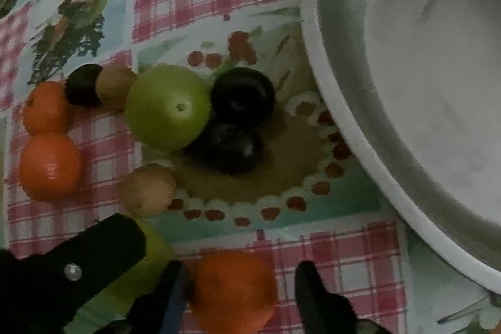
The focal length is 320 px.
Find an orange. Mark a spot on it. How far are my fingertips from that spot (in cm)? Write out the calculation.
Where the fingertips would meet: pixel (240, 275), depth ~ 12.9 cm
Orange: pixel (235, 284), depth ~ 11.3 cm
Ahead = object depth - fingertip depth = 11.3 - 12.9 = -1.6 cm
Right of the fingertips ~ -0.2 cm
Down from the fingertips ~ -0.1 cm
Total distance = sqrt(ahead**2 + right**2 + down**2) = sqrt((-1.6)**2 + (-0.2)**2 + (-0.1)**2) = 1.6 cm
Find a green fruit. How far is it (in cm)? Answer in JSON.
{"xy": [168, 102], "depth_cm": 11.2}
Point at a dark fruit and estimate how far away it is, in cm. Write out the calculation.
Pixel: (240, 93)
Edge pixels: (211, 89), (274, 105)
Span in the image = sqrt((274 - 211)**2 + (105 - 89)**2) = 65 px
Physical span ~ 2.7 cm
Distance = focal length * physical span / span in the image = 320 * 2.7 / 65 = 13.3 cm
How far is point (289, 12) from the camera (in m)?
0.151
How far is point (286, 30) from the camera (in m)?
0.150
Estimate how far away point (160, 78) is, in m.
0.118
